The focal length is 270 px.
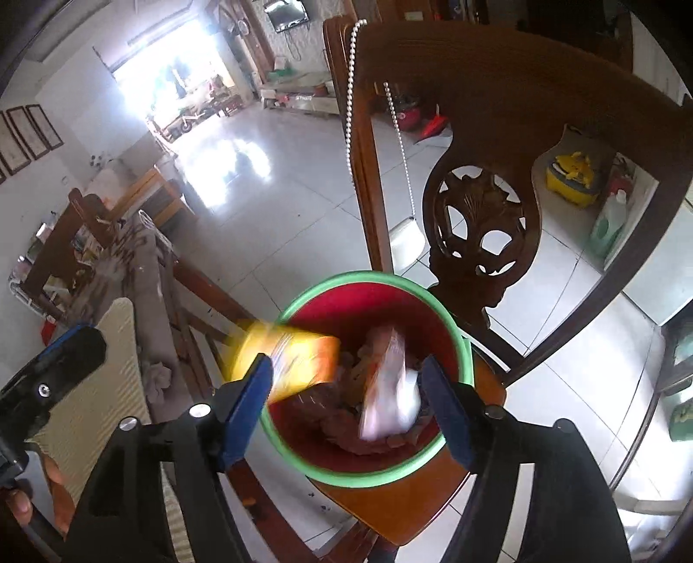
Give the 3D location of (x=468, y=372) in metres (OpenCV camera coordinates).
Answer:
(0.128, 0.085, 0.250)

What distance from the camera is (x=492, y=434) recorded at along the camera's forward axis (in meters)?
0.064

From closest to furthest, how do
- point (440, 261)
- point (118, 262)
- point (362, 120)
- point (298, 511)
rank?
point (362, 120)
point (440, 261)
point (118, 262)
point (298, 511)

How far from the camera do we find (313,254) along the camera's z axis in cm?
130.1

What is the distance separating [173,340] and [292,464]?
0.761 ft

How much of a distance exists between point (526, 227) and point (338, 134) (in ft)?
7.007

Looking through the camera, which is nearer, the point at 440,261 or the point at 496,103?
the point at 496,103

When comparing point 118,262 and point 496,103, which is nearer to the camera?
point 496,103

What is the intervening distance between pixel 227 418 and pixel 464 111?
306 mm

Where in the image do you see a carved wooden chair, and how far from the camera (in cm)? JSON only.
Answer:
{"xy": [481, 225], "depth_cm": 29.3}

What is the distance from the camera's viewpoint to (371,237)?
45.2cm

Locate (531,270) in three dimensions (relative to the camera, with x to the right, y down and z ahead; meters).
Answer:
(0.803, -0.094, 0.960)

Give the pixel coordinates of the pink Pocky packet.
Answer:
[390, 390]

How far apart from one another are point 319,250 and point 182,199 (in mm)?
1358

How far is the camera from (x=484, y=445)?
0.205 ft

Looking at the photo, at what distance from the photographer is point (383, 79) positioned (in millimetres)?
232

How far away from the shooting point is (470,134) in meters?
0.224

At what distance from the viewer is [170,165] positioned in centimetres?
199.2

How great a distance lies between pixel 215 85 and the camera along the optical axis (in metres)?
3.284
